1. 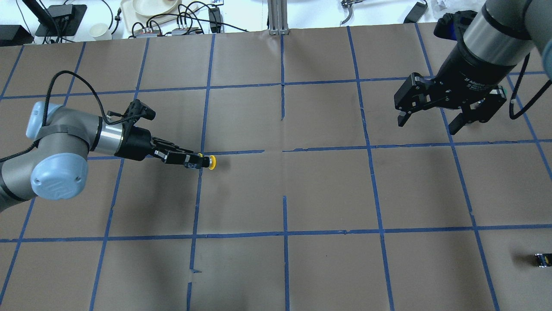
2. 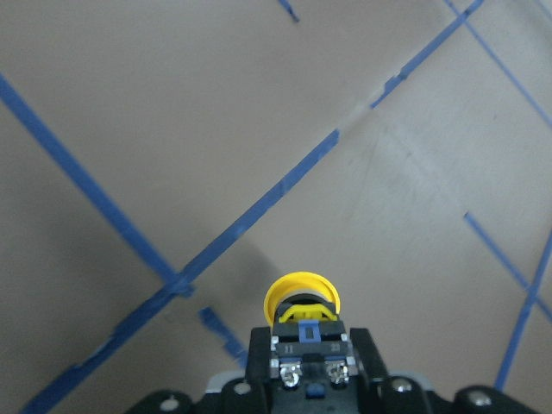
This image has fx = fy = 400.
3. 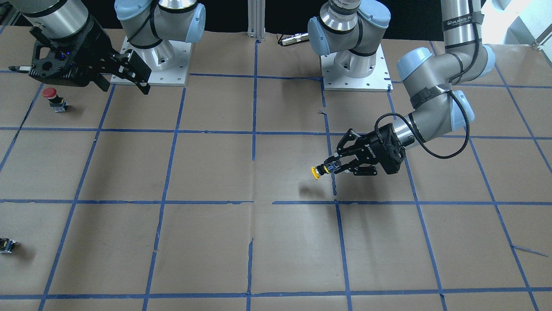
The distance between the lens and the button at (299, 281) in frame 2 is 18.9 centimetres.
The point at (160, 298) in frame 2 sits 23.4 centimetres from the camera.
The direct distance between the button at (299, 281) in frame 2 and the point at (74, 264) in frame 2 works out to 12.6 centimetres.
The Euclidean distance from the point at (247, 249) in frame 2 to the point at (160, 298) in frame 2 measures 6.5 centimetres.
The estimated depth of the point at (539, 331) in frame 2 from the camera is 37.4 centimetres.
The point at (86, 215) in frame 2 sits 23.2 centimetres from the camera.
